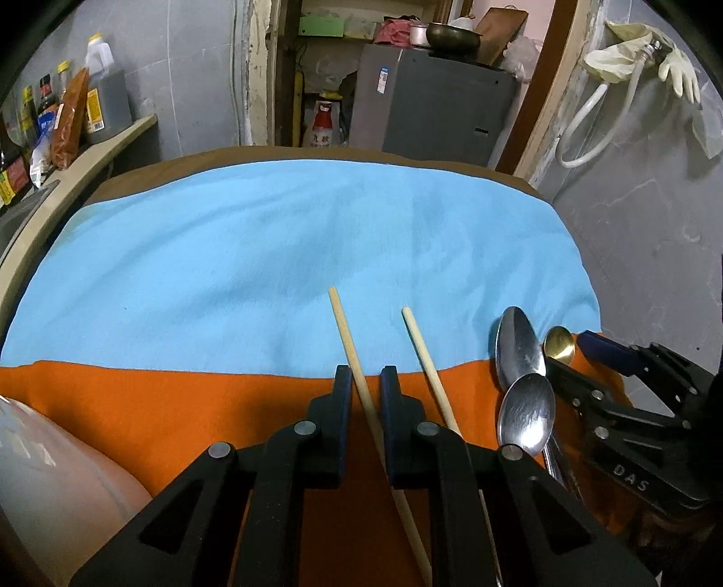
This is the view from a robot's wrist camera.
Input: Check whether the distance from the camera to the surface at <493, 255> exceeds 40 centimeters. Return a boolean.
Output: false
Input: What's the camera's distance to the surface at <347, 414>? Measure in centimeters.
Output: That's 8.8 centimeters.
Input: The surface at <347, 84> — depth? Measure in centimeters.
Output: It's roughly 110.9 centimeters from the lens.
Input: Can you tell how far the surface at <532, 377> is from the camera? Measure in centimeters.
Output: Around 12.1 centimeters.
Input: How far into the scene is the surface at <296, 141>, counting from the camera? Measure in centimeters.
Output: Depth: 132.6 centimeters.
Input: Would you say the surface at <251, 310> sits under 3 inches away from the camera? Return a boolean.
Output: false
